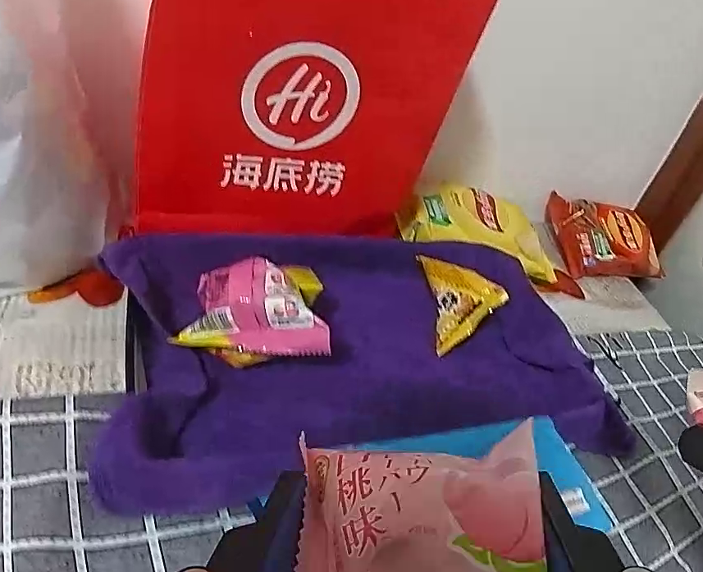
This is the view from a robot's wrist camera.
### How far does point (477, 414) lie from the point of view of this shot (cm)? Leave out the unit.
34.7

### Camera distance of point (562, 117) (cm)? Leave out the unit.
54.8

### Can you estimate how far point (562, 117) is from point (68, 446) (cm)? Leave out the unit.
59.0

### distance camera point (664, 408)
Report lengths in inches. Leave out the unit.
16.1

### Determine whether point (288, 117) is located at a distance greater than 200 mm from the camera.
Yes

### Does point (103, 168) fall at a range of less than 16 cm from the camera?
No

